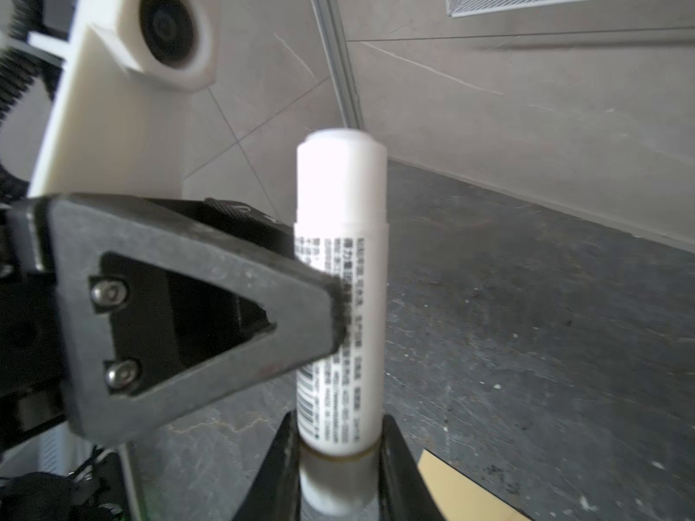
* **the spot at (138, 431) distance from lens:** 7.9 centimeters
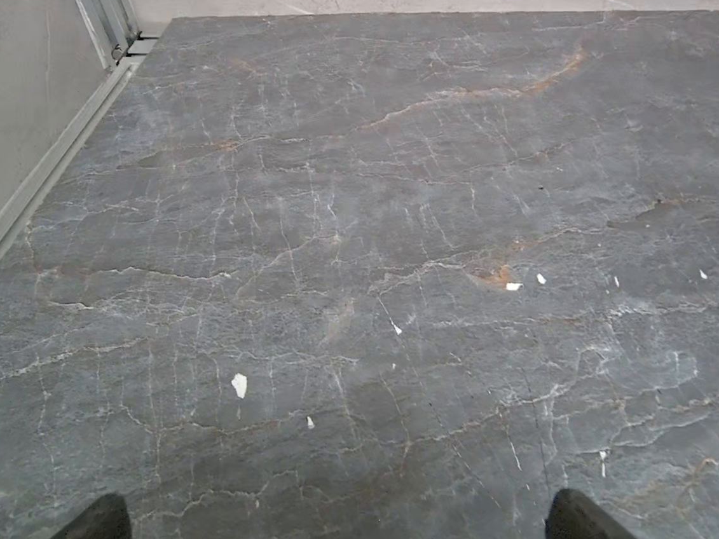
* **the spot at (283, 457) distance from lens:** 15.8 centimeters
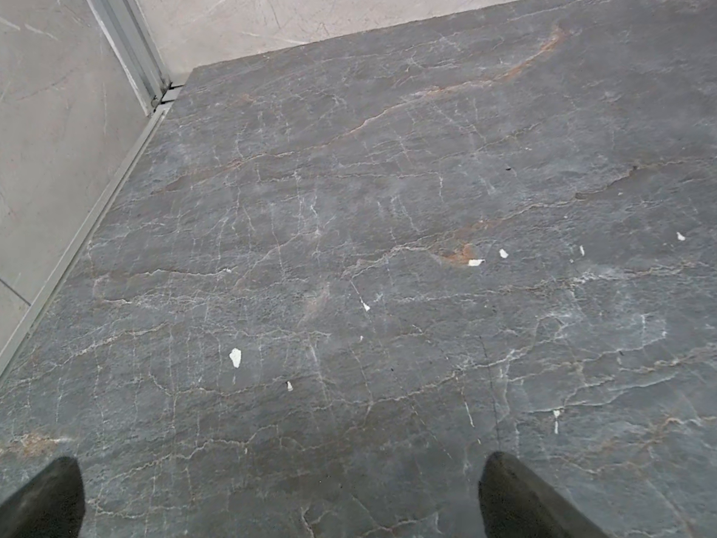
* **the spot at (606, 295) distance from lens:** 20.3 centimeters
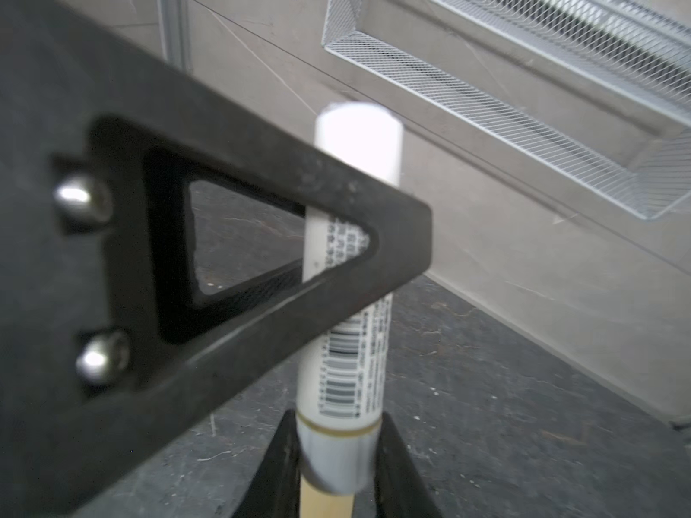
* **the spot at (268, 495) distance from lens:** 6.1 centimeters
